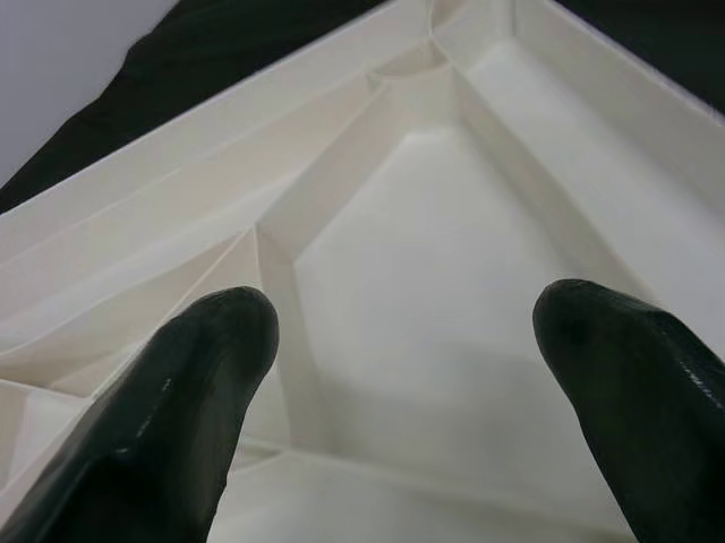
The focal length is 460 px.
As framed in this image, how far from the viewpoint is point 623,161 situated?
0.16 m

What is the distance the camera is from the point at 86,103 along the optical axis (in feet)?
1.30

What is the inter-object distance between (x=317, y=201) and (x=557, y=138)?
0.10 m

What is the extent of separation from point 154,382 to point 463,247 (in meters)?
0.13

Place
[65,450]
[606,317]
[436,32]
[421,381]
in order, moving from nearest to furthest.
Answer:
[65,450] < [606,317] < [421,381] < [436,32]

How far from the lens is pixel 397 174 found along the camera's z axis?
206 mm

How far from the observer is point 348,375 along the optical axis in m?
0.15

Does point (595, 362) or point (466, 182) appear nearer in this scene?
point (595, 362)

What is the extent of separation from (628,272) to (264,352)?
0.342 ft

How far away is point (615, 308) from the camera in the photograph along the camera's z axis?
76 mm

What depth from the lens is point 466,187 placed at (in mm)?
185

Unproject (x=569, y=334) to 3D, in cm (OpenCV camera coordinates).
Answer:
(3.9, 1.2, 8.8)

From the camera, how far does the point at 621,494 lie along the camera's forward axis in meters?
0.07

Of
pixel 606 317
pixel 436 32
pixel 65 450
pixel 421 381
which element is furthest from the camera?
pixel 436 32

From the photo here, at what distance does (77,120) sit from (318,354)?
1.138 ft

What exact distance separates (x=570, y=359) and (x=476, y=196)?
0.10 meters

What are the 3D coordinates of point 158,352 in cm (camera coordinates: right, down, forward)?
(-3.1, 1.2, 6.8)

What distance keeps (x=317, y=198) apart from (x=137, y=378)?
5.87 inches

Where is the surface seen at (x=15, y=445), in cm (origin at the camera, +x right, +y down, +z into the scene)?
(-14.6, 7.1, 19.1)

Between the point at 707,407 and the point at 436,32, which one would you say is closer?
the point at 707,407

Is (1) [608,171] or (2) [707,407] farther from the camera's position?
(1) [608,171]

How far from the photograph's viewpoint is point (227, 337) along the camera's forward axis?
75 mm

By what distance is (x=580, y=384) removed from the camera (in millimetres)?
85
